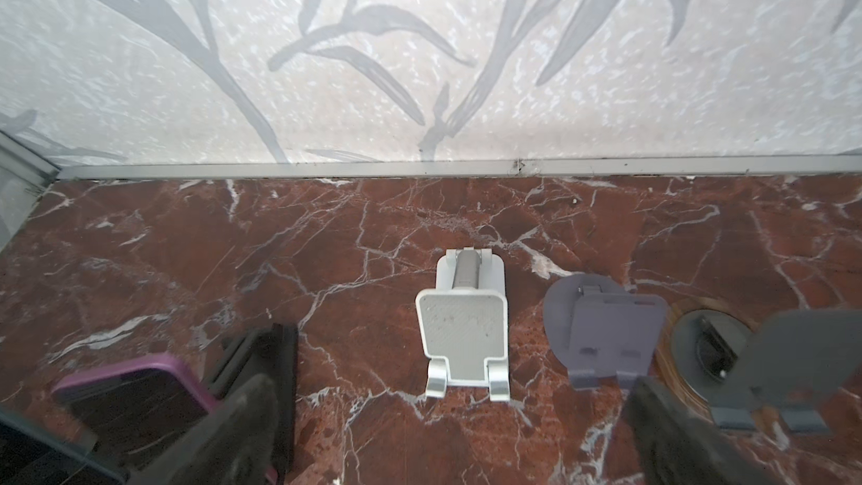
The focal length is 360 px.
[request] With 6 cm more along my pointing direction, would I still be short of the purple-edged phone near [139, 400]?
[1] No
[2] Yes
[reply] 2
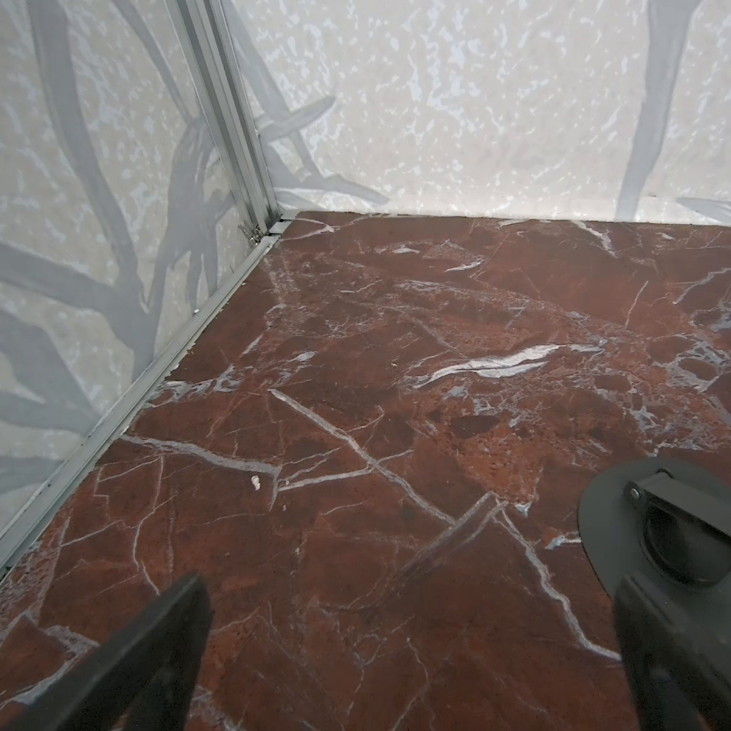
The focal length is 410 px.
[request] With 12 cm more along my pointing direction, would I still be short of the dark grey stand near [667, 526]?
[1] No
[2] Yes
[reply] 1
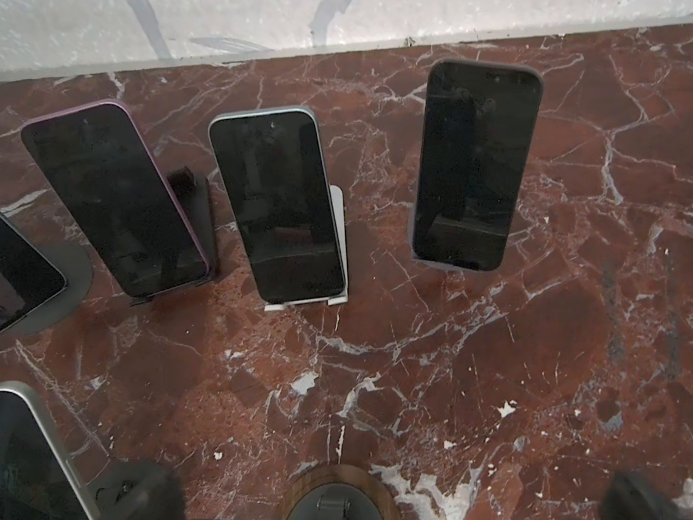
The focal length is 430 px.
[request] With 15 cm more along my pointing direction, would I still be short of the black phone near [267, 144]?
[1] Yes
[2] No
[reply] 1
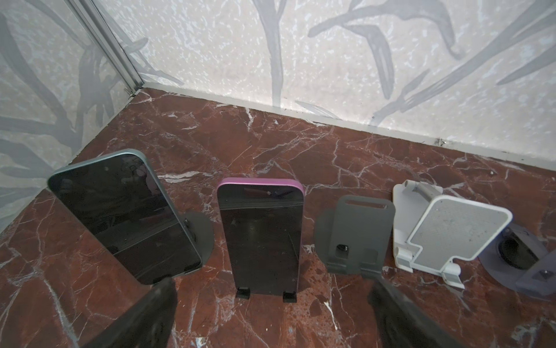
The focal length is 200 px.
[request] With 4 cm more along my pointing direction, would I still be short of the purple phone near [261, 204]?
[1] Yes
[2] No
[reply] 1
